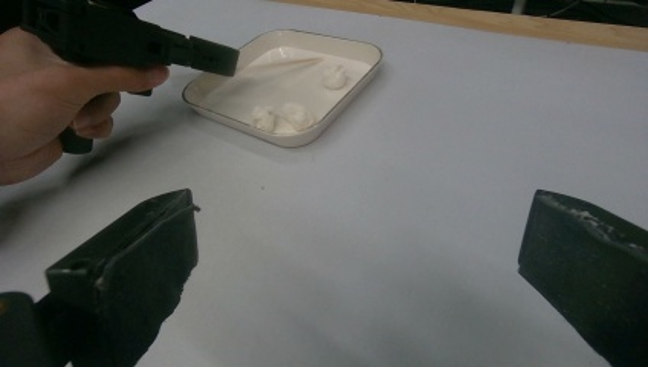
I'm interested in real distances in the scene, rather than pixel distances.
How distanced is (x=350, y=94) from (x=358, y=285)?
158 mm

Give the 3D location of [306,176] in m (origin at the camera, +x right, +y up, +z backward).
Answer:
(-0.012, 0.005, -0.239)

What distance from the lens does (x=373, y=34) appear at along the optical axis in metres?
0.375

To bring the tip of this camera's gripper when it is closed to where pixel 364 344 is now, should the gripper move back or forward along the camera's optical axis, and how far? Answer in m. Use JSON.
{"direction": "forward", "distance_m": 0.047}

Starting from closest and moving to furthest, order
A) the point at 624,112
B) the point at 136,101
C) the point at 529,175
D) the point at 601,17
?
the point at 529,175
the point at 624,112
the point at 136,101
the point at 601,17

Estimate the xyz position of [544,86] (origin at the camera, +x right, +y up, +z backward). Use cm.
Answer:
(18.3, 8.0, -27.3)

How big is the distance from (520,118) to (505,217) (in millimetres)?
98

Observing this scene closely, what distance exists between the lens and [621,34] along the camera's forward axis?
1.137 ft

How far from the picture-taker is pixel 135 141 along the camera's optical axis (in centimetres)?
29.5

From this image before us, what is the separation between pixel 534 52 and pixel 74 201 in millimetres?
416

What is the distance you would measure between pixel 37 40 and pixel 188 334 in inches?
8.31

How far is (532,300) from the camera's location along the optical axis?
0.163 meters

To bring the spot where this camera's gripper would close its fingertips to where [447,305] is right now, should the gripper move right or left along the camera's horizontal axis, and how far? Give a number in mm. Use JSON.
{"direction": "right", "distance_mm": 54}

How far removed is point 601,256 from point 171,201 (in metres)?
0.091

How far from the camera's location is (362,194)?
221 mm

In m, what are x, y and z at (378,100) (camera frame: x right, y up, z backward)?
(0.048, 0.072, -0.290)

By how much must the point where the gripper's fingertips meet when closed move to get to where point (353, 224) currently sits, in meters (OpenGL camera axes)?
(0.010, -0.019, -0.095)

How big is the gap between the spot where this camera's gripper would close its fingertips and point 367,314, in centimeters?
8.4

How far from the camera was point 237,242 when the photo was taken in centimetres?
20.9

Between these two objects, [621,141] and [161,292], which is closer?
[161,292]

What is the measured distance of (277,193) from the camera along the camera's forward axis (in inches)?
9.15

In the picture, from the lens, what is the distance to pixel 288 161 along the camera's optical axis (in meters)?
0.252

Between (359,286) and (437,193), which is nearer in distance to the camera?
(359,286)

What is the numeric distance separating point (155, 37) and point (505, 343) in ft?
0.904

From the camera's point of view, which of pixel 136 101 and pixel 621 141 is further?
pixel 136 101

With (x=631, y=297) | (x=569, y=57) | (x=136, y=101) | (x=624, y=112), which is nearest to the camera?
(x=631, y=297)

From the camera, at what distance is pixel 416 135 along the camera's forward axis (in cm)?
25.4
